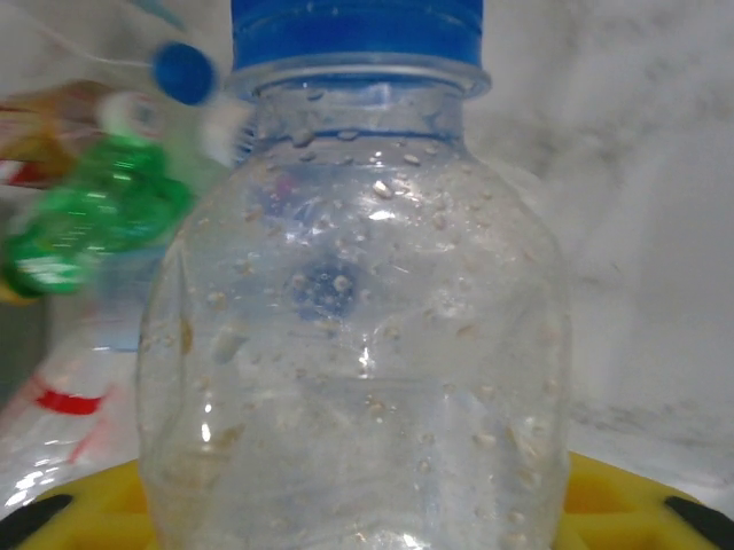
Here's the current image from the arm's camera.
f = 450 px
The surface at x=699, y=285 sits 172 millimetres from the camera.
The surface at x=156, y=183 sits 259 millimetres from the camera.
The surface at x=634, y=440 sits 180 millimetres from the camera.
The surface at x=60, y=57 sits 354 millimetres from the camera.
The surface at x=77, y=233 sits 256 millimetres from the camera.
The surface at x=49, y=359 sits 288 millimetres from the camera.
